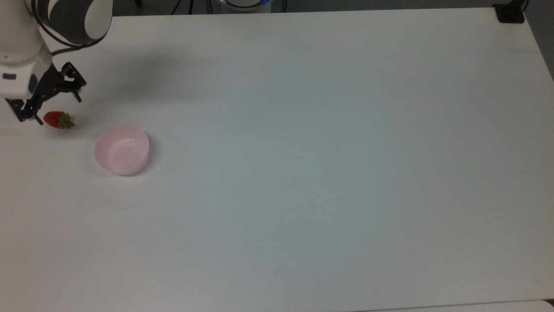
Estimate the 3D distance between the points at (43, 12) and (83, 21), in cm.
6.5
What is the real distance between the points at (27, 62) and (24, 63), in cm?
0.5
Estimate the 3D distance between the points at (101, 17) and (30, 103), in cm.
29.2
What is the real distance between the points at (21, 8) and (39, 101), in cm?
22.8
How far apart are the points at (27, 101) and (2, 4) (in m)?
0.276
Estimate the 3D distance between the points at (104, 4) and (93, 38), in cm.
5.8
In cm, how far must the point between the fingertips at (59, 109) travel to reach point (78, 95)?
5.3
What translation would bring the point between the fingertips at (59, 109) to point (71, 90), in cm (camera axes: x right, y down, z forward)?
4.4, -3.6, -3.2
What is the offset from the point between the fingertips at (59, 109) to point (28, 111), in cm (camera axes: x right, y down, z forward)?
-2.7, 1.1, -6.4
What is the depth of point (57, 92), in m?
0.792
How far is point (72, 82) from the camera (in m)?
0.839
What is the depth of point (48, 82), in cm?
73.5
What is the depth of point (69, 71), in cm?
79.4
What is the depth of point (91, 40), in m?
0.653
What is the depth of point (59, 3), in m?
0.605
